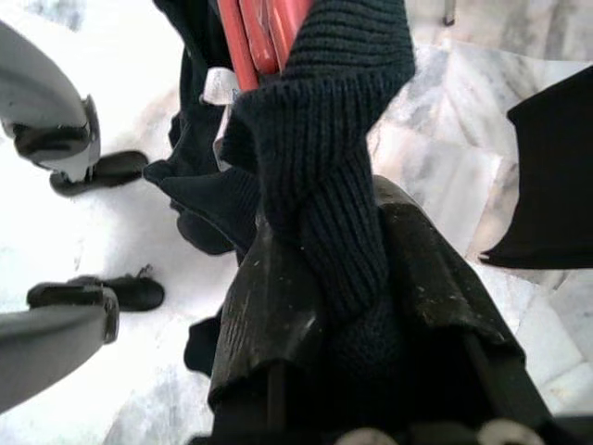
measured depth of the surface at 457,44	1.043 m
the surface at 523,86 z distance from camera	1.068 m
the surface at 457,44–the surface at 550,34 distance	0.324 m
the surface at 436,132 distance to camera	0.993 m
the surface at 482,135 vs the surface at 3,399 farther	The surface at 482,135
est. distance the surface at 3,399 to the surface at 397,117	0.940 m
